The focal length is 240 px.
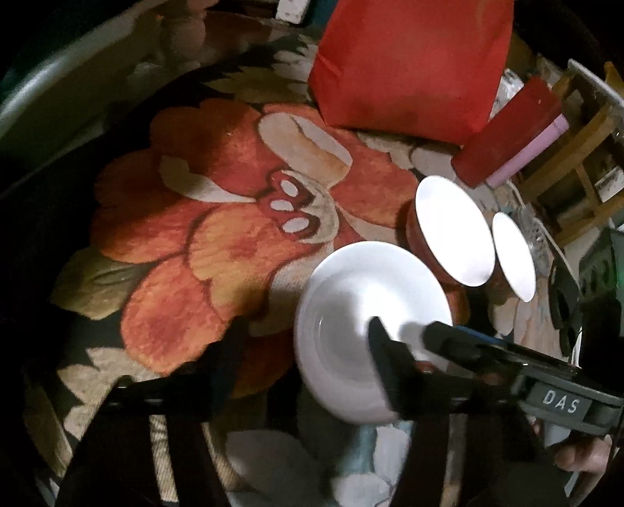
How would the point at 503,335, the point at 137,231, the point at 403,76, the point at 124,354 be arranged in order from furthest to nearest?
the point at 503,335 > the point at 403,76 > the point at 137,231 > the point at 124,354

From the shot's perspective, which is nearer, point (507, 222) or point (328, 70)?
point (328, 70)

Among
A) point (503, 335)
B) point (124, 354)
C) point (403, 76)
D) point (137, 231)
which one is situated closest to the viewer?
point (124, 354)

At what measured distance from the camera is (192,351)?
0.134m

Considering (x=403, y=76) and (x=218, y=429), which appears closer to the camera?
(x=218, y=429)

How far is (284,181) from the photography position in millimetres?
204

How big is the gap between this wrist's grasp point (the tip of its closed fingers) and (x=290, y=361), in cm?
4.2

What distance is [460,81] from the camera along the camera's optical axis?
0.171 m

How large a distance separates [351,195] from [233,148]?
12.1cm

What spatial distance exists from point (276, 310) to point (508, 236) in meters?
0.303

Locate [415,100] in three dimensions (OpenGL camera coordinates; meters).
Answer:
(0.118, 0.182, -0.210)

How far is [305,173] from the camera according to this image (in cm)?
21.4

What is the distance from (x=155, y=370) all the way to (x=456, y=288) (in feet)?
0.918

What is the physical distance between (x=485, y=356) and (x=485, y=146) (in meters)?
0.311

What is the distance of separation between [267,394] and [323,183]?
0.182 m

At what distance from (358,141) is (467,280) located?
0.196 m

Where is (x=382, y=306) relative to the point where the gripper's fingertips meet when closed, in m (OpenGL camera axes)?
(0.049, 0.002, -0.029)

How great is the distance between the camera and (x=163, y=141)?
0.591ft

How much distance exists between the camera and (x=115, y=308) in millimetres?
124

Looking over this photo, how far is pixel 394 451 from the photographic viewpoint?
14.3cm

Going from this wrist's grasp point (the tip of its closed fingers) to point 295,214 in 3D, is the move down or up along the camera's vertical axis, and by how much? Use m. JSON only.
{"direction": "up", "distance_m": 0.072}

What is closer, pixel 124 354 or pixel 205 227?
pixel 124 354

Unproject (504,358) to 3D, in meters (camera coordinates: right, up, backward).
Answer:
(0.093, -0.048, -0.081)

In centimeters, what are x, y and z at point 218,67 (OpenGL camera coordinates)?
(-13.7, 28.3, -24.9)

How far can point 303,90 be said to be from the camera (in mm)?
274

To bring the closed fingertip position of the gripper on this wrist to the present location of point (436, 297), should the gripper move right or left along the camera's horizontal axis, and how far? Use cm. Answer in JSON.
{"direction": "right", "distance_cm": 8.6}

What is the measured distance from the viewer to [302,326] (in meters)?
0.117
